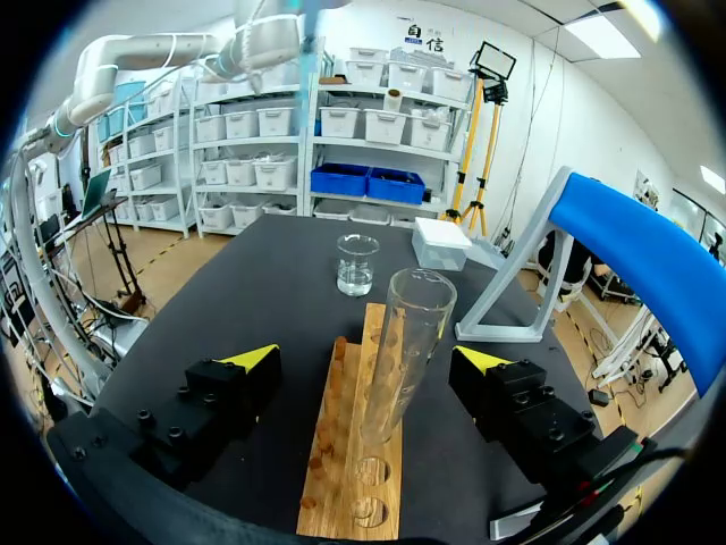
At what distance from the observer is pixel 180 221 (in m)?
2.066

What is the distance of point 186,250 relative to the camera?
1815 millimetres

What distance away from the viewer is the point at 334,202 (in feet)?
6.818

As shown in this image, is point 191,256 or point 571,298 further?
point 191,256

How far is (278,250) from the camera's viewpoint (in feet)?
1.611

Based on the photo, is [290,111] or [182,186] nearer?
[290,111]

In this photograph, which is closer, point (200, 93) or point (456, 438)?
point (456, 438)

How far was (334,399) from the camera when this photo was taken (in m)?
0.212

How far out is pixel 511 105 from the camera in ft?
5.381

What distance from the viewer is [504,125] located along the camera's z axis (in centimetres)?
176.0

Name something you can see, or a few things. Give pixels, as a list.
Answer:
- clear glass test tube (411, 328)

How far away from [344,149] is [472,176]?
1.250 meters

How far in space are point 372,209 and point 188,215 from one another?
2.017 metres

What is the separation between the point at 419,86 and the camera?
133.2 cm

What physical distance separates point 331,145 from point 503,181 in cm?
173.1

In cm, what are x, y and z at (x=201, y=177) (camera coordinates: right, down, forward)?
(-182.7, -95.9, 203.6)

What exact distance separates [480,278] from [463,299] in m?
0.100

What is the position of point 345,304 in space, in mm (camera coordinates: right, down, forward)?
(-35, 62, 368)
